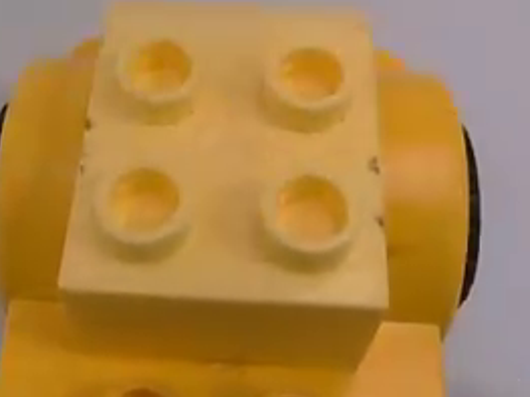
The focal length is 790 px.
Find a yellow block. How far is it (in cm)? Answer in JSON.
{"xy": [224, 232], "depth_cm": 8.0}
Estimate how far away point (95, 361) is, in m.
0.09
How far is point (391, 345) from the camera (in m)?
0.09
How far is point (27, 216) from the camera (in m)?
0.09
